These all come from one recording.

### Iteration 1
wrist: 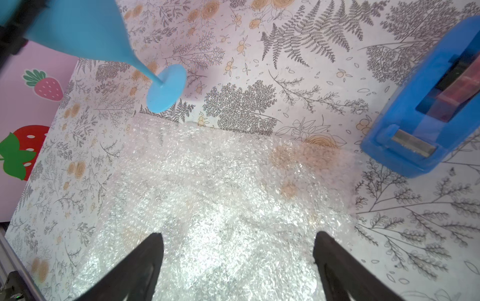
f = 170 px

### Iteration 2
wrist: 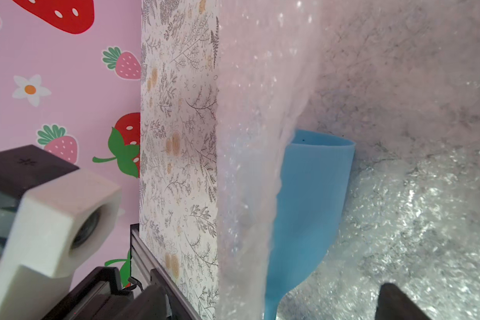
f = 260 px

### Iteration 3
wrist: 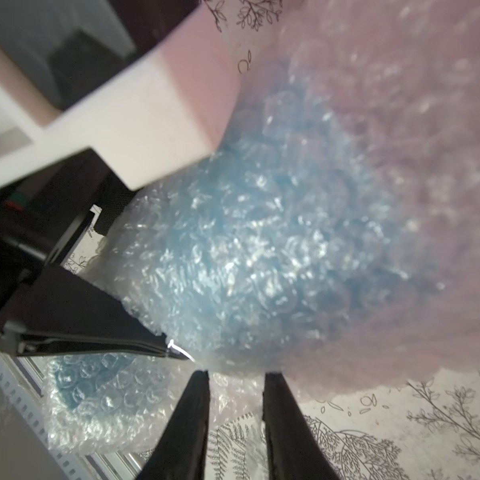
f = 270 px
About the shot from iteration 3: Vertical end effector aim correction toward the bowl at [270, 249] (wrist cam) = up
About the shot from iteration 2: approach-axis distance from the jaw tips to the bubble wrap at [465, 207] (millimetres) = 48
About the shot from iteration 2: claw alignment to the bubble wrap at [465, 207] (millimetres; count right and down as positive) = [101, -4]
